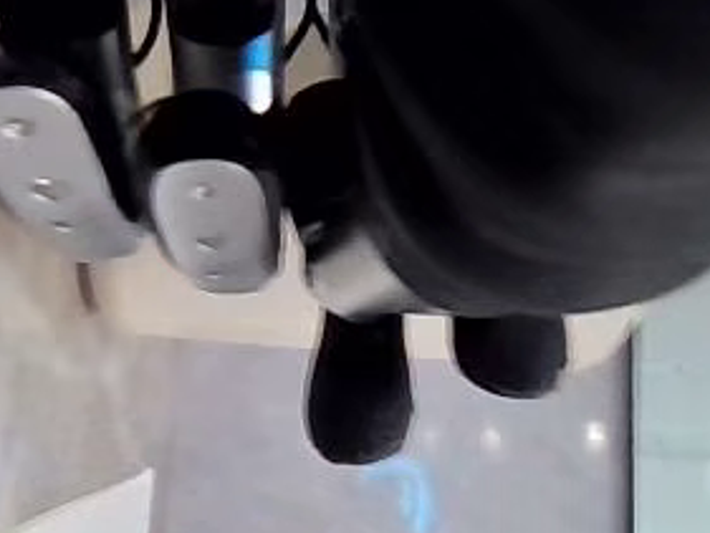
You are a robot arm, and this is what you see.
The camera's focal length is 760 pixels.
Prompt: how far away is pixel (360, 188) from the camera in this shot
Use millimetres. Just the number.
Response: 92

Prompt: how far away is pixel (193, 183) from the camera in this shot
Use millimetres. Just the number.
Response: 95

Prompt: how far away is pixel (1, 64) from the camera in this shot
Use millimetres. Just the number.
Response: 87

Prompt: how far away is pixel (607, 44) from the camera in this shot
Use millimetres. Just the number.
Response: 63

Prompt: how far away is pixel (74, 395) from the camera in this shot
Use millimetres. Just the number.
Response: 182

Prompt: how far away is pixel (635, 157) from the camera in this shot
Use millimetres. Just the number.
Response: 69

